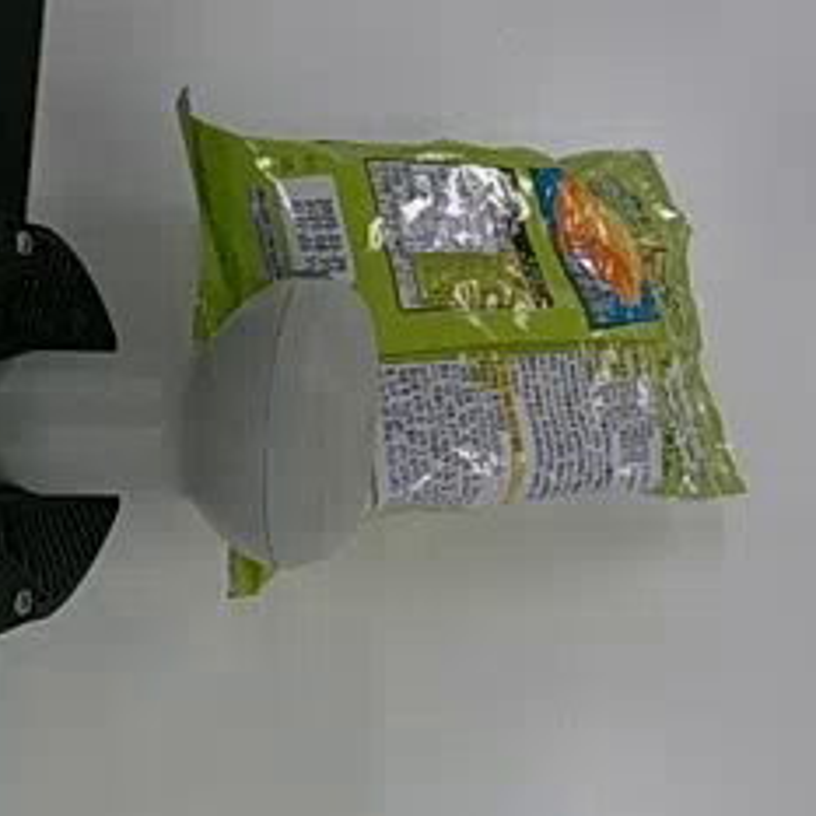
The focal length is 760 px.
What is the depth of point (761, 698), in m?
0.347
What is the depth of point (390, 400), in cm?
25.3
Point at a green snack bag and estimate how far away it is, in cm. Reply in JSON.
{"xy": [509, 253], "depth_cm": 28.7}
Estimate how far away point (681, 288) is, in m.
0.341
